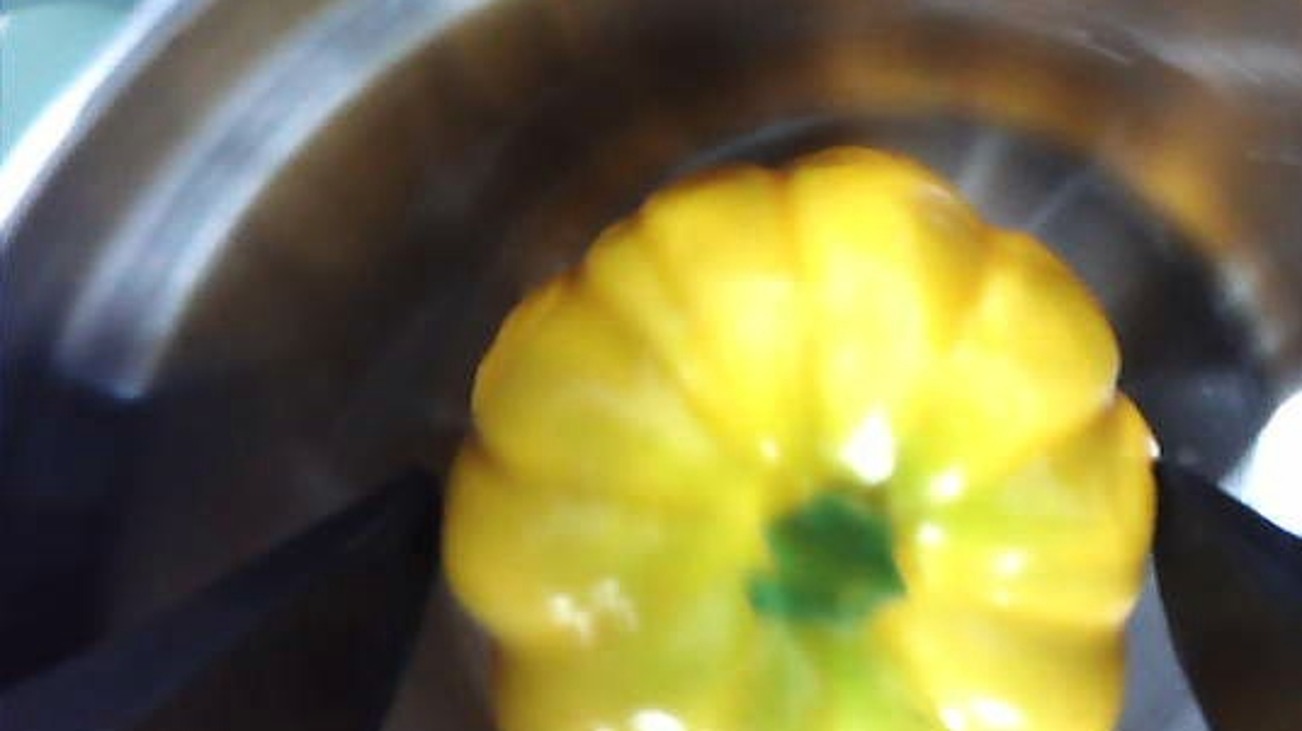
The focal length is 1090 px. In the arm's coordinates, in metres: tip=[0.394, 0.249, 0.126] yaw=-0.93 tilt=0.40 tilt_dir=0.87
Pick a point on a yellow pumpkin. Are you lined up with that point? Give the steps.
Yellow pumpkin: at (800, 389)
Spot straight below the gripper: (803, 502)
Error right in the image ≈ 0.002 m
Error up in the image ≈ 0.016 m
Image right, in the arm's axes = (cos(yaw), sin(yaw)) = (cos(-0.93), sin(-0.93)) = (0.598, -0.802)
Image up, in the arm's axes = (-sin(yaw), cos(yaw)) = (0.802, 0.598)
Move = error right · image right + error up · image up = 0.002 · (0.598, -0.802) + 0.016 · (0.802, 0.598) = (0.014, 0.008) m
Goal = tip + move = (0.394, 0.249) + (0.014, 0.008) = (0.408, 0.257) m
Length of the move = √(0.014² + 0.008²) = 0.016 m
Lined up (within 0.02 m)? 0.016 < 0.02, so yes
